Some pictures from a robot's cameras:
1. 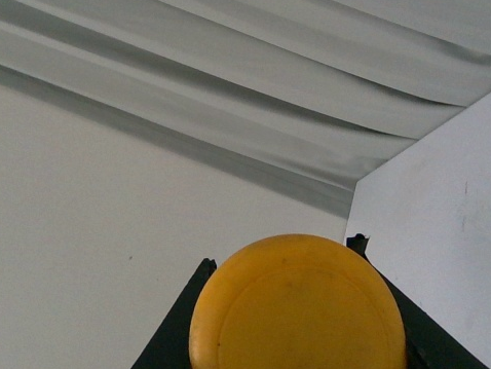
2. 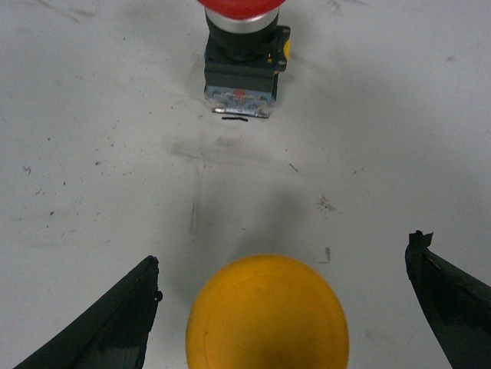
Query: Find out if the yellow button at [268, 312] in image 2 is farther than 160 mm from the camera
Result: no
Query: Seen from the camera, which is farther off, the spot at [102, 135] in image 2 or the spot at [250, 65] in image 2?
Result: The spot at [102, 135] in image 2 is deeper.
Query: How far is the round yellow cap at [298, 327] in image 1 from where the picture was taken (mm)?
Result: Looks like 69 mm.
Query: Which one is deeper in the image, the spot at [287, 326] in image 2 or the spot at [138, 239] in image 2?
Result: The spot at [138, 239] in image 2 is the farther one.
